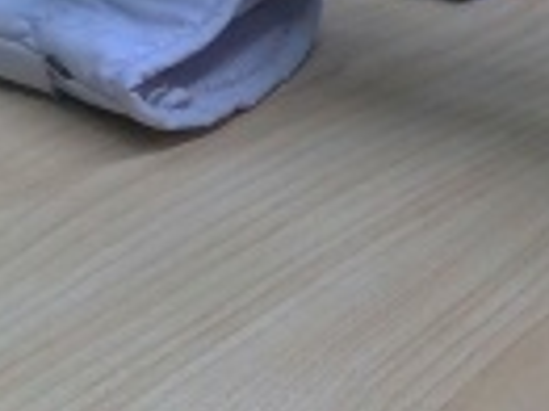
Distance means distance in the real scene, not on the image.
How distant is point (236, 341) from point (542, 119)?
147 mm

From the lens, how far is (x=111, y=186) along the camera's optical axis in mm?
251

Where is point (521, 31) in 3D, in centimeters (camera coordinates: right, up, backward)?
(9.6, 6.8, -36.3)

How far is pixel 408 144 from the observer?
280 millimetres

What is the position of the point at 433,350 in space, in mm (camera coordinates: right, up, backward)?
(34, -31, -201)

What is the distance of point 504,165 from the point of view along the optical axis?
271mm

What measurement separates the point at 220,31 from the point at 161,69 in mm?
30

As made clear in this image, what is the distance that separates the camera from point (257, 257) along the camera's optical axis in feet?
0.74

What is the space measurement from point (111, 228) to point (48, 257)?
0.02m

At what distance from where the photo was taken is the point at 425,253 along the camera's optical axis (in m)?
0.23

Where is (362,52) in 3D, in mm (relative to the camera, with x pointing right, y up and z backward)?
(32, 57, -338)

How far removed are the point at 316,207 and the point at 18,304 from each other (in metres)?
0.08

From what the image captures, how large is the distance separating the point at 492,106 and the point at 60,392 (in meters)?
0.18

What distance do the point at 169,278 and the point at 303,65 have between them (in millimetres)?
133

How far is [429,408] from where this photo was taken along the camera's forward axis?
0.610ft

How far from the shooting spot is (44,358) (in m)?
0.19

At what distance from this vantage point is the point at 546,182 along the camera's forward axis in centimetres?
26.4

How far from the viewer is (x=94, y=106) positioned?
0.956ft
